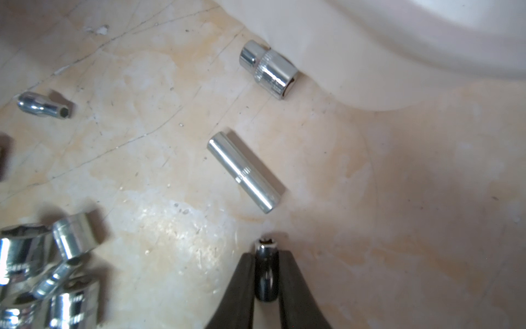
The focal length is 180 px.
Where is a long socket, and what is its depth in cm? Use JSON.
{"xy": [246, 172], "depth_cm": 9.5}
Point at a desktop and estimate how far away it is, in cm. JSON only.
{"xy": [398, 200], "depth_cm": 10.2}
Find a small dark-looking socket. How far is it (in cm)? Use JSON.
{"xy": [266, 279], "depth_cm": 8.8}
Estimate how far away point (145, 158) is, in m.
0.106
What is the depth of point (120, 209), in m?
0.104
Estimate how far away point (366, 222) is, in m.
0.101
